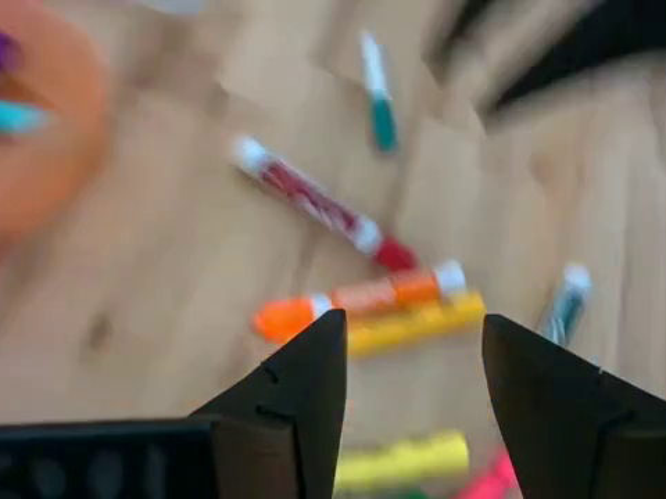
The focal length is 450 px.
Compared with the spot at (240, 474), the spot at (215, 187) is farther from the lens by 22 centimeters.
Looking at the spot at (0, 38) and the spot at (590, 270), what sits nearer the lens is the spot at (0, 38).
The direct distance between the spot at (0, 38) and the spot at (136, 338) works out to 15 centimeters.
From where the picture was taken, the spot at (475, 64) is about 34 centimeters away.
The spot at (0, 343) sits 22 centimeters from the camera.
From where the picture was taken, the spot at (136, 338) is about 23 centimeters away.
